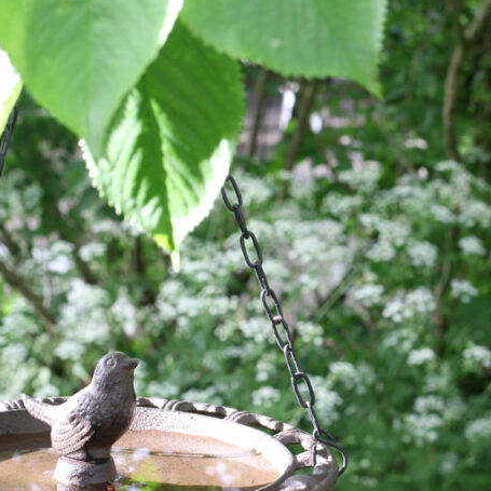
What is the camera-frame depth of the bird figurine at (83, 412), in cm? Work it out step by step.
Edge pixels: (32, 416), (138, 361)
Physical size parallel to the image plane ≈ 15.7 cm
Size in the image = √((138 − 32)² + (416 − 361)²) = 119 px
Focal length ≈ 920 px
Depth = focal length × physical size ÷ size in the image = 920 × 15.7 ÷ 119 = 121.4 cm
